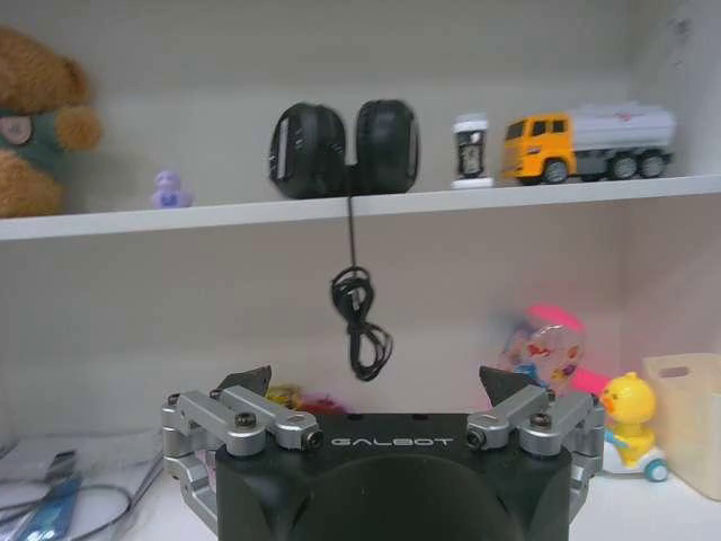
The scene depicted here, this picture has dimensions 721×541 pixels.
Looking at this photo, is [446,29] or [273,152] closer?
[273,152]

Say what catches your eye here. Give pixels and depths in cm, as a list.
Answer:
- yellow toy truck (588, 140): 54.9 cm

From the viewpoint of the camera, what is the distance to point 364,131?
43.4cm

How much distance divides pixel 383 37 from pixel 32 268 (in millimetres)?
597

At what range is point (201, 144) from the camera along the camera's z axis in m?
0.620

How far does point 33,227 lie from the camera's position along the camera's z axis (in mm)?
390

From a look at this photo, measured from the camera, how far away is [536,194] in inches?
17.04

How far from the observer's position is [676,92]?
22.85 inches

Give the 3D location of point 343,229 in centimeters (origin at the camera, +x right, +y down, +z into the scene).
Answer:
(-1.7, -6.5, 65.2)

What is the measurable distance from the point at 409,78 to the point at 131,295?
51.3cm

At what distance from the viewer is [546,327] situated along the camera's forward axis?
630mm

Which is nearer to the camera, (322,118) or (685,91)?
(322,118)

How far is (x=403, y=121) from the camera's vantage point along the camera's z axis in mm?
437

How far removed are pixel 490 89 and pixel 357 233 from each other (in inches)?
11.40

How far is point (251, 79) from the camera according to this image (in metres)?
0.613

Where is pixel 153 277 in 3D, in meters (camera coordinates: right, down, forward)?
(-0.292, 0.006, 0.639)

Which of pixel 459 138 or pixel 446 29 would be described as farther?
pixel 446 29

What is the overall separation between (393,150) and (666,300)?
0.483 metres
